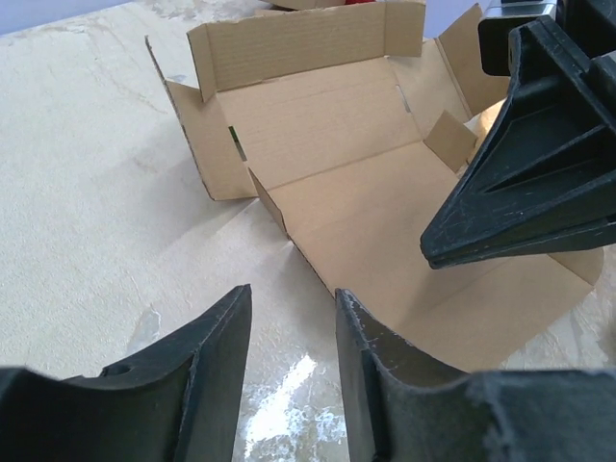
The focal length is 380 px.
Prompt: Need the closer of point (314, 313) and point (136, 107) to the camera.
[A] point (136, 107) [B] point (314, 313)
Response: B

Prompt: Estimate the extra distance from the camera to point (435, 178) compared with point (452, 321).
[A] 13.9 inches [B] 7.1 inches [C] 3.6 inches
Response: C

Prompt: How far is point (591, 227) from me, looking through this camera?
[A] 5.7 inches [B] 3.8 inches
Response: A

